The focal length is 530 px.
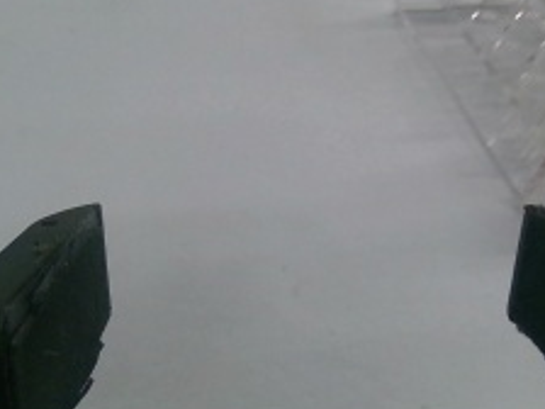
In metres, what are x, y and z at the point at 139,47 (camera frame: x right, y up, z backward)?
(-0.067, 0.078, -0.264)

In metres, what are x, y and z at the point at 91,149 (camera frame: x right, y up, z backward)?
(-0.075, 0.022, -0.215)

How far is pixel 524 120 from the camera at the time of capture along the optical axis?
0.230 m

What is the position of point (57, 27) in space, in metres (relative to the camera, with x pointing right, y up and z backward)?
(-0.110, 0.090, -0.267)

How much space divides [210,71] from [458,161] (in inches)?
4.85

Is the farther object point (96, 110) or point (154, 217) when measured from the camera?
point (96, 110)

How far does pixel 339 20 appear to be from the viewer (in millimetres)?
301

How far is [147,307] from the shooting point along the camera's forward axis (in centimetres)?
17.2

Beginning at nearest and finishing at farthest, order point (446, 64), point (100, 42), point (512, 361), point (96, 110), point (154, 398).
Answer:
1. point (154, 398)
2. point (512, 361)
3. point (96, 110)
4. point (100, 42)
5. point (446, 64)

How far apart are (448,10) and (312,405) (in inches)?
10.02

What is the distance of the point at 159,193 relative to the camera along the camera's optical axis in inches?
8.04

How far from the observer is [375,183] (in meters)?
0.222

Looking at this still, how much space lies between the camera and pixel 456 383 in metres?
0.168

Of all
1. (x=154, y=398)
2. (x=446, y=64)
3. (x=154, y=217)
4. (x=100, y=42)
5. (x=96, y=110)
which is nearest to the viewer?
(x=154, y=398)

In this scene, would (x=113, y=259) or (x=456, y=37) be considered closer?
(x=113, y=259)

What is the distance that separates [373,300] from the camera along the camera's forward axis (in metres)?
0.185

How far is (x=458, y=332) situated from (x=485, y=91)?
0.141 metres

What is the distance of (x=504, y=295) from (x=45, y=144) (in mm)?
188

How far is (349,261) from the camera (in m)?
0.194

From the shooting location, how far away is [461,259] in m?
0.201

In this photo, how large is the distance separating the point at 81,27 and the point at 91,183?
0.109 metres

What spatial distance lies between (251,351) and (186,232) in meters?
0.053

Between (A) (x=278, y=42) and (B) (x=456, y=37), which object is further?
(B) (x=456, y=37)
